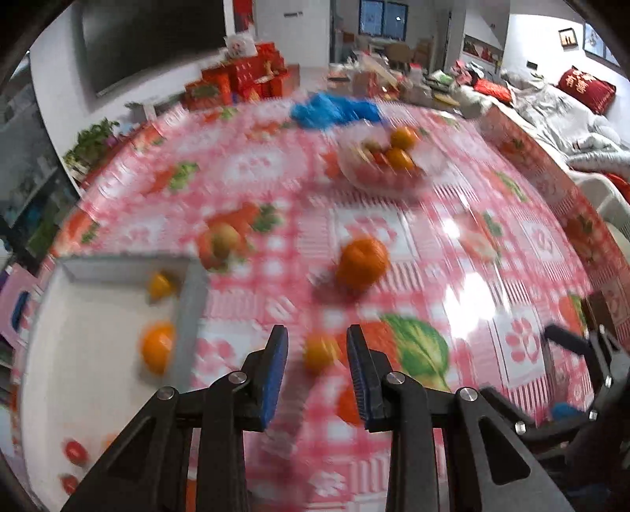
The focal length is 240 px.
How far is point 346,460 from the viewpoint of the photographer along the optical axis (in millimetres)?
115

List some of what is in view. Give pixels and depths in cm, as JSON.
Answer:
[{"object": "large orange", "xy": [362, 262], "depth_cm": 16.6}, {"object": "small yellow fruit", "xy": [320, 351], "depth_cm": 14.1}, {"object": "grey-rimmed white tray", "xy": [189, 311], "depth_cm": 14.7}]

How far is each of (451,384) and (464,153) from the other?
387 millimetres

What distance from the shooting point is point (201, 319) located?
6.55 inches

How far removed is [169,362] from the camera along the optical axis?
0.12m

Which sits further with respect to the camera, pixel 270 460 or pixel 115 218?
pixel 115 218

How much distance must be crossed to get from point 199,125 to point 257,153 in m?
0.24

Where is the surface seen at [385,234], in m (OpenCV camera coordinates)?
(0.063, -0.032, 0.219)

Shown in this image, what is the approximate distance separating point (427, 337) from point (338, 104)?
0.43 m

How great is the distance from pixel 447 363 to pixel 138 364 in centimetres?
23.3

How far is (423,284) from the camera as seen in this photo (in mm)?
188

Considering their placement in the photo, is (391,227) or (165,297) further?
(391,227)

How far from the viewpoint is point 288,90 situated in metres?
2.17

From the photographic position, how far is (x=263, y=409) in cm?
6.2

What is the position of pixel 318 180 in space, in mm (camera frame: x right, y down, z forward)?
(1, -103, 268)

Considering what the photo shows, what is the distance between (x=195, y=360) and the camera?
0.15 meters

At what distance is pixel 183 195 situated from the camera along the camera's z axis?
0.26 meters

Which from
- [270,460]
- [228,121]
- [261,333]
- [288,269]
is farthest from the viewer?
[228,121]
